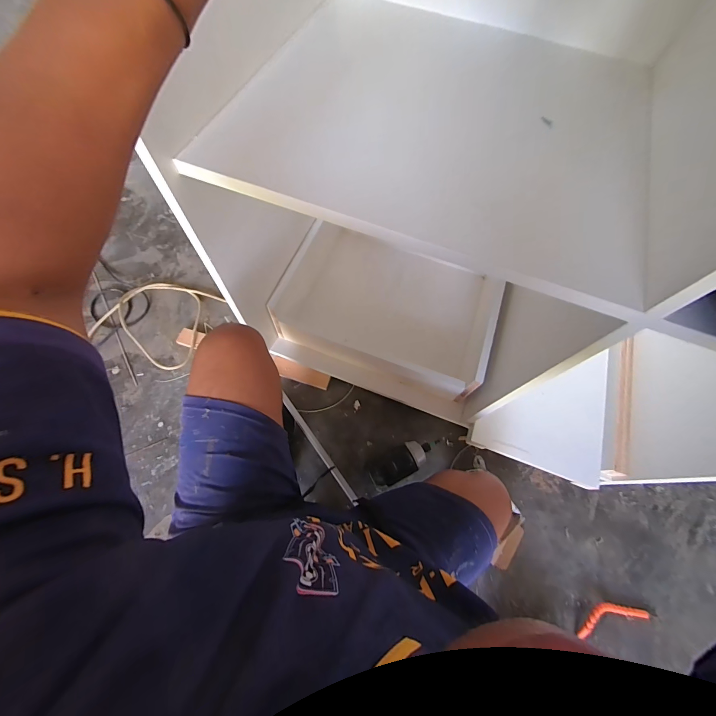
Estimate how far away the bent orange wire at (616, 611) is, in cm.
73.4
